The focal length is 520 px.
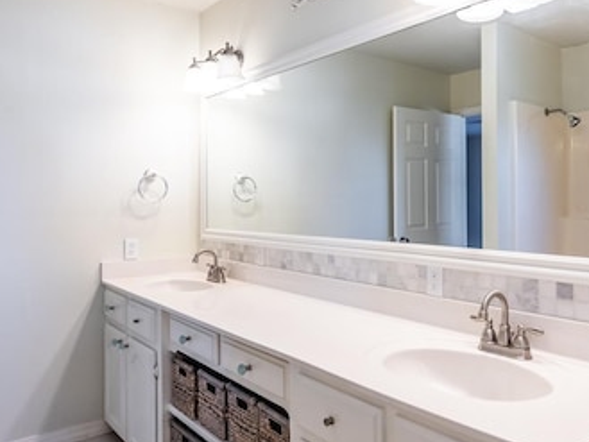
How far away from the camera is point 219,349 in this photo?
1838 millimetres

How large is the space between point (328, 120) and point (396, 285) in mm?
819

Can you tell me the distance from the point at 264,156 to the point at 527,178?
1.49m

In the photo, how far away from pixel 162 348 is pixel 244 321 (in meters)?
0.53

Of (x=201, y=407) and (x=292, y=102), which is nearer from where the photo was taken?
(x=201, y=407)

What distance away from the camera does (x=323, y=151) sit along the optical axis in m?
2.32

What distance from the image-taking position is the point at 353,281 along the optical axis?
206 centimetres

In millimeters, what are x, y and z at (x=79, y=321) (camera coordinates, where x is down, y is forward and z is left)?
(514, 2870, 1089)

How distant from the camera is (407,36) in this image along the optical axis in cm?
180

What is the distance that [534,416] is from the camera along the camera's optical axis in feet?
3.21

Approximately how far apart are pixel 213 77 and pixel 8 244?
1.30 meters

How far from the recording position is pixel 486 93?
5.15ft

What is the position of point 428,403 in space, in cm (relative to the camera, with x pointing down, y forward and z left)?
(38, 106, -28)

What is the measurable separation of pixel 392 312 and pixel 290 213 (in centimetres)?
82

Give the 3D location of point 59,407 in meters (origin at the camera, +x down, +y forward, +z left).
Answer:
(0.94, 2.84, 1.16)

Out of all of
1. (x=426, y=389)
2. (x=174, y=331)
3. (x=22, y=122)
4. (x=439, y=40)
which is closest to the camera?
(x=426, y=389)

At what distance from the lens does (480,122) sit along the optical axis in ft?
5.21

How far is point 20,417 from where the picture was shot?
2.75 m

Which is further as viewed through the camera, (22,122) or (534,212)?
(22,122)

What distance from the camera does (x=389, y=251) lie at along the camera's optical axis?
1.90m

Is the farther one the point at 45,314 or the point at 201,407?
the point at 45,314

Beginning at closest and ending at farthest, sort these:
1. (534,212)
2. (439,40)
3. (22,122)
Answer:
(534,212) → (439,40) → (22,122)

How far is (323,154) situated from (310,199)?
211mm
